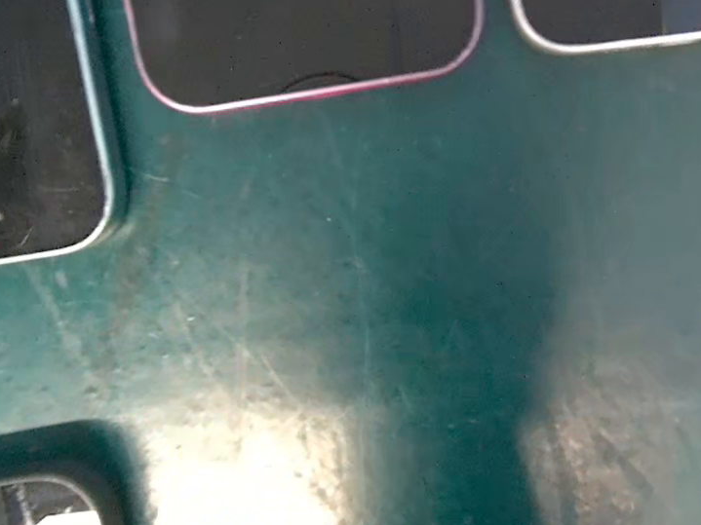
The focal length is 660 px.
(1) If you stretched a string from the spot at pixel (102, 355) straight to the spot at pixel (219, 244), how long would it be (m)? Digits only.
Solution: 0.035
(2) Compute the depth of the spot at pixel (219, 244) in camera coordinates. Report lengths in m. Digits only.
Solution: 0.151
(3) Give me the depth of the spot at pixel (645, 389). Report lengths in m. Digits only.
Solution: 0.144
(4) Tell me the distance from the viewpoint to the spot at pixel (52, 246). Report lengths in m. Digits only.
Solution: 0.150
